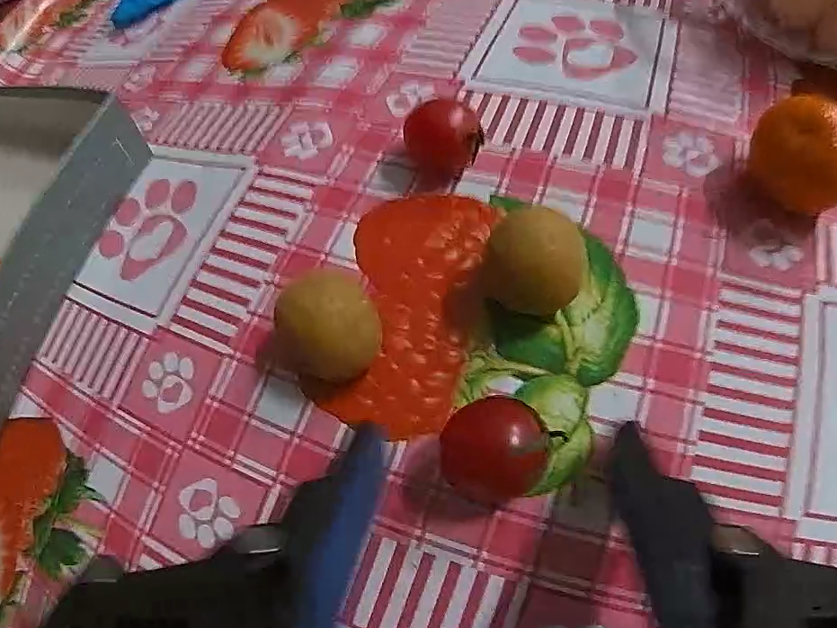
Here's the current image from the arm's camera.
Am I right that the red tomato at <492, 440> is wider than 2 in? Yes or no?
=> No.
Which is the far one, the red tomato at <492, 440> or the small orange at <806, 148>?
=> The small orange.
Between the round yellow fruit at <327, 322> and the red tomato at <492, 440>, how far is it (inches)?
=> 1.8 in.
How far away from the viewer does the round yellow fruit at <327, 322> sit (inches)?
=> 4.8 in.
